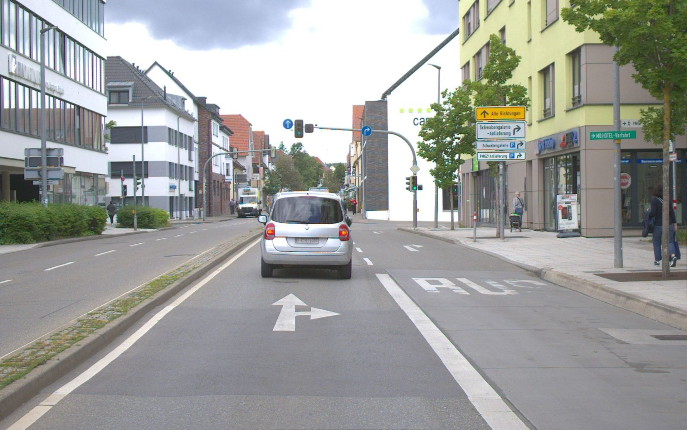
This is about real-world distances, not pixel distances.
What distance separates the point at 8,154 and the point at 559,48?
936 inches

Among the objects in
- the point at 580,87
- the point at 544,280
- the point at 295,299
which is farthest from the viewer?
the point at 580,87

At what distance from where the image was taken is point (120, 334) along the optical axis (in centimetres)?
1249

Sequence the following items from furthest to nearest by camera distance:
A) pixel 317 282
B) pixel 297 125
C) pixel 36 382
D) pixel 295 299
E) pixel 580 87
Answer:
pixel 297 125 > pixel 580 87 > pixel 317 282 > pixel 295 299 > pixel 36 382

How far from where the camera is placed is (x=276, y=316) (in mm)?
15238

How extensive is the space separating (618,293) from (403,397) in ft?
30.2

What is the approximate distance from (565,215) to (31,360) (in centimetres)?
3618

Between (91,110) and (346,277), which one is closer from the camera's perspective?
(346,277)

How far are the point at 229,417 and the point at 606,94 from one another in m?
32.1

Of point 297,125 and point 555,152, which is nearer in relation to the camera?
point 555,152

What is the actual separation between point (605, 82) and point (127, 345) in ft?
95.0

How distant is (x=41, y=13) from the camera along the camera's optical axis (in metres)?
59.3

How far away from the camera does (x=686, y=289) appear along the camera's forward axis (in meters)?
17.9

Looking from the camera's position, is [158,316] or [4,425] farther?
[158,316]

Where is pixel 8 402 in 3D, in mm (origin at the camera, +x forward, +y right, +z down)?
(8264, -2240, 1280)

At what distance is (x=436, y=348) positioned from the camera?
40.5ft

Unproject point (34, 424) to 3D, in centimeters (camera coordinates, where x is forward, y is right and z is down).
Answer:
(803, -201, 139)

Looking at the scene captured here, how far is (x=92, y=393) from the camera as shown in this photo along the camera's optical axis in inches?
367

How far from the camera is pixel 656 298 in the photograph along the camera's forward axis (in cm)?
1661

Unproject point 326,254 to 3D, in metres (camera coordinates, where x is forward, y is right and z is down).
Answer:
(21.27, -0.26, 0.76)

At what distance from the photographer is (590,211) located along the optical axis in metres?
42.1

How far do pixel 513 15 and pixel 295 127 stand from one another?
1685 cm

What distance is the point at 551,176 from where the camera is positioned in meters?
47.2
